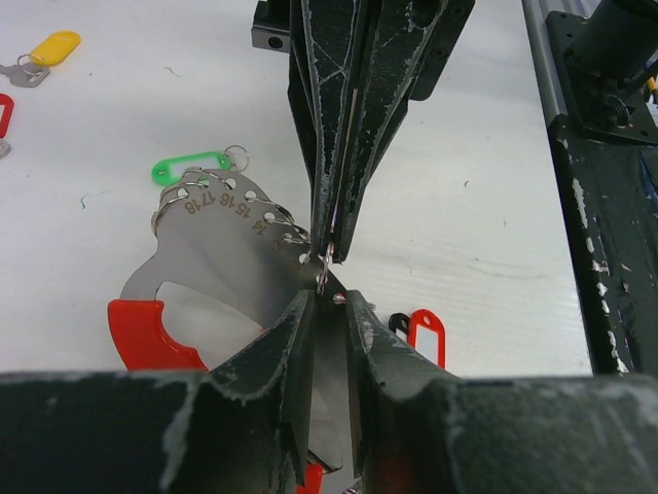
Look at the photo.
Q1. Which direction, right or left, in the camera's frame, would you tell someone to slide the green tag seen at <168, 172> so it sits level with the gripper side to side? Format: JSON
A1. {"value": "right"}

Q2. To decrease the gap between the yellow tag seen at <60, 43> and the green tag seen at <168, 172> by moving only the yellow tag seen at <60, 43>, do I sweep it right or left in the image? Format: JSON
A2. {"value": "right"}

Q3. Relative to the yellow tag seen at <60, 43>, is a leftward gripper move in the camera view a move toward or away from it? Format: JSON
A3. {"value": "toward"}

